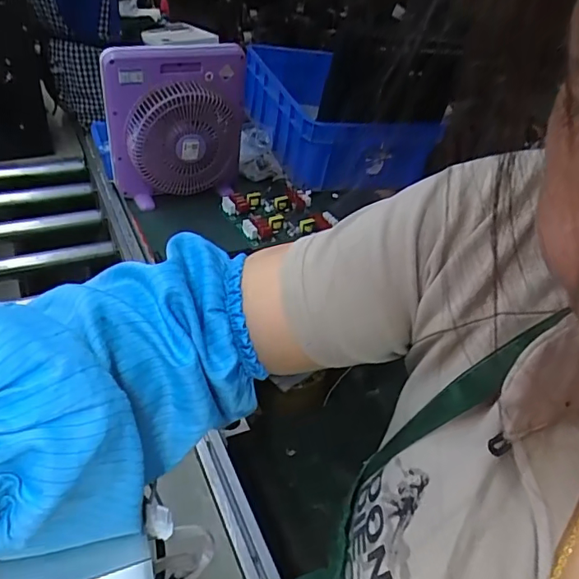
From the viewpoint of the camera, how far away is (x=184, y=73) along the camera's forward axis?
1039 millimetres

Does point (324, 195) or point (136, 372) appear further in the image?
point (324, 195)

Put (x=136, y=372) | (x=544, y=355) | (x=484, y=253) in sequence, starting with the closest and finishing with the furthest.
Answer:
(x=544, y=355)
(x=484, y=253)
(x=136, y=372)

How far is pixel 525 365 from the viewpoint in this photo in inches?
7.13

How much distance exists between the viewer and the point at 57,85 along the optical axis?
1.34 metres

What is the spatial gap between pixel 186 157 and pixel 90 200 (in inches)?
12.85

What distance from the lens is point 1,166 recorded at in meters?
1.25

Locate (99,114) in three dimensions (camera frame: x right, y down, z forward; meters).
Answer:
(-0.533, -0.491, 1.403)

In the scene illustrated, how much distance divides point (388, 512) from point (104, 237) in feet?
3.76

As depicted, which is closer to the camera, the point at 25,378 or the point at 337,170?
the point at 25,378

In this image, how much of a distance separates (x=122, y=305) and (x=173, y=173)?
36.80 inches

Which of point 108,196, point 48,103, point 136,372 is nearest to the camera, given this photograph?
point 136,372

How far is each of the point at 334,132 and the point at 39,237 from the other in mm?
732

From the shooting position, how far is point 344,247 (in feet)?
0.86

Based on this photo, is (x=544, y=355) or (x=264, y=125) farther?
(x=264, y=125)

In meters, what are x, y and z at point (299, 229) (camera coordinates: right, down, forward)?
(0.024, -0.139, 1.166)

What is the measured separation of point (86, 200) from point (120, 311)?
3.720ft

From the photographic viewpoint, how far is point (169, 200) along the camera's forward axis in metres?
1.17

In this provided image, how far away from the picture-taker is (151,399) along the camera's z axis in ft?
0.84

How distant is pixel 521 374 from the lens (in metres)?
0.18

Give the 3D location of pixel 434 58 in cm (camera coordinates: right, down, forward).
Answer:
(35.8, -56.9, 123.1)

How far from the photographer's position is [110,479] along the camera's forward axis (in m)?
0.22

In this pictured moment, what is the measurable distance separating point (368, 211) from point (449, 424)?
0.12 meters
